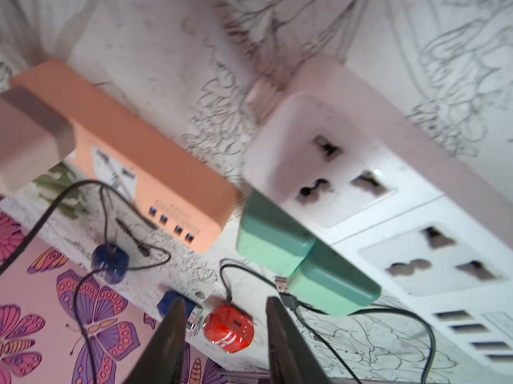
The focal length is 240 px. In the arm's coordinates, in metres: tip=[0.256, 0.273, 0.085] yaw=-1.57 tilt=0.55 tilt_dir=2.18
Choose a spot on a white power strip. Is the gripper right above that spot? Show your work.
White power strip: pixel (342, 161)
Spot straight below the gripper: (272, 210)
Offset right in the image: about 0.022 m
Offset up in the image: about 0.048 m
Image right, in the arm's axes = (cos(yaw), sin(yaw)) = (cos(-1.57), sin(-1.57)) = (0.001, -1.000)
Image up, in the arm's axes = (-sin(yaw), cos(yaw)) = (1.000, 0.001)
Move = offset right * image right + offset up * image up = 0.022 * (0.001, -1.000) + 0.048 * (1.000, 0.001) = (0.048, -0.022) m
Goal = tip + move = (0.256, 0.273) + (0.048, -0.022) = (0.304, 0.251) m
Distance to move = sqrt(0.048^2 + (-0.022)^2) = 0.053 m
Lined up (within 0.02 m)? 0.053 >= 0.02, so no
